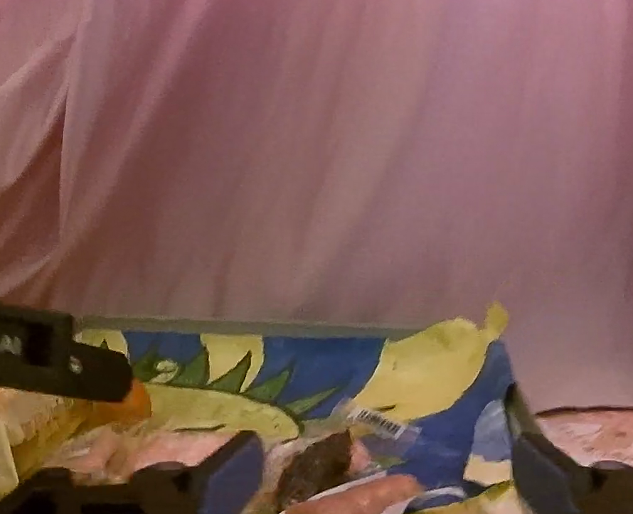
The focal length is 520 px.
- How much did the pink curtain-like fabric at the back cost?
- Can't tell from the photo
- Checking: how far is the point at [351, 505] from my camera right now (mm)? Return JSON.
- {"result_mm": 183}
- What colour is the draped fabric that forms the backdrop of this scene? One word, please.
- Pink
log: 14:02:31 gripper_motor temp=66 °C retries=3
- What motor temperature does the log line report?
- 66 °C
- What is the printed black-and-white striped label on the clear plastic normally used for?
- Scanning an item at checkout
